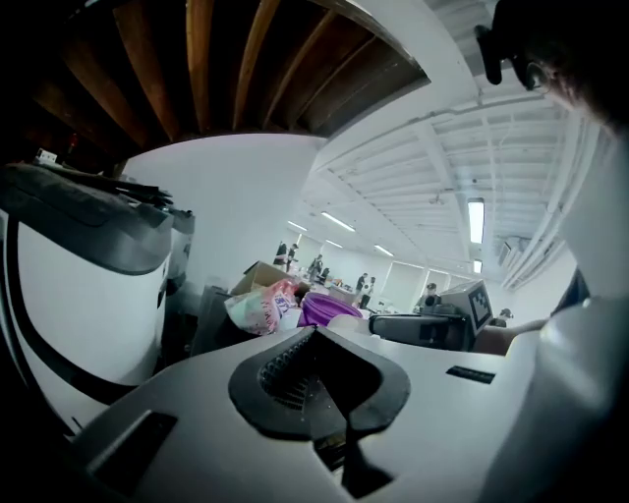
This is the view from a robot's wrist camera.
| depth at the surface at (204, 175) (m) | 1.1 |
| camera range to the surface at (370, 295) (m) | 4.6 |
| estimated depth of the surface at (346, 251) (m) | 4.9 |
| the surface at (237, 262) distance from lens (m) | 1.4 |
| distance from the surface at (402, 273) to the surface at (237, 262) (m) | 4.9 |
| the surface at (212, 136) camera range (m) | 1.0 |
| camera-to-surface at (402, 273) distance (m) | 4.5 |
